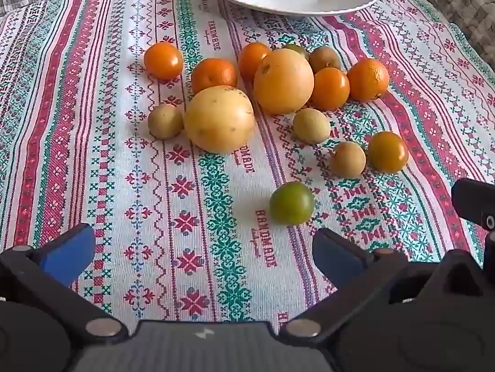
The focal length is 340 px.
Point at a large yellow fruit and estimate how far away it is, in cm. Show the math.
Location: (220, 119)
Opposite edges: (183, 119), (255, 119)
Apparent size = 255 - 183 = 72 px
Physical size: about 5.1 cm
Depth = focal length * physical size / apparent size = 340 * 5.1 / 72 = 24.1 cm
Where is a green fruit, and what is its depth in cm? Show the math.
Location: (291, 202)
Opposite edges: (291, 181), (291, 225)
Apparent size = 225 - 181 = 44 px
Physical size: about 2.7 cm
Depth = focal length * physical size / apparent size = 340 * 2.7 / 44 = 20.9 cm
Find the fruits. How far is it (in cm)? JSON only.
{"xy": [282, 80], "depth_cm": 24.4}
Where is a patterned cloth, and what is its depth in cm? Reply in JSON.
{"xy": [32, 158], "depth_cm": 26.4}
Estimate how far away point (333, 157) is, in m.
0.220
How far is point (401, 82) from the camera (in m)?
0.275
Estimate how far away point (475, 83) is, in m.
0.258
